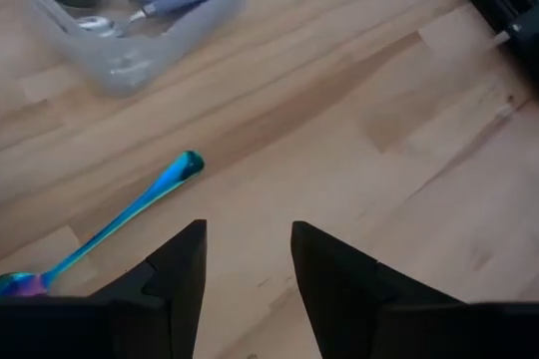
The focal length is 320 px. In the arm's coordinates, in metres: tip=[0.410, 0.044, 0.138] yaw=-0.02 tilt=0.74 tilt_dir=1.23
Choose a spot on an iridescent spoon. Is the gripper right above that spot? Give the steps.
Iridescent spoon: pixel (103, 234)
Going straight down, the gripper lands at: (185, 271)
Offset right in the image ≈ -0.060 m
Offset up in the image ≈ 0.024 m
Image right, in the arm's axes = (cos(yaw), sin(yaw)) = (cos(-0.02), sin(-0.02)) = (1.000, -0.020)
Image up, in the arm's axes = (-sin(yaw), cos(yaw)) = (0.020, 1.000)
Move = offset right × image right + offset up × image up = -0.060 × (1.000, -0.020) + 0.024 × (0.020, 1.000) = (-0.060, 0.025) m
Target = tip + move = (0.410, 0.044) + (-0.060, 0.025) = (0.350, 0.069) m
Distance to move = √((-0.060)² + 0.025²) = 0.065 m
Lined up (within 0.02 m)? 0.065 ≥ 0.02, so no
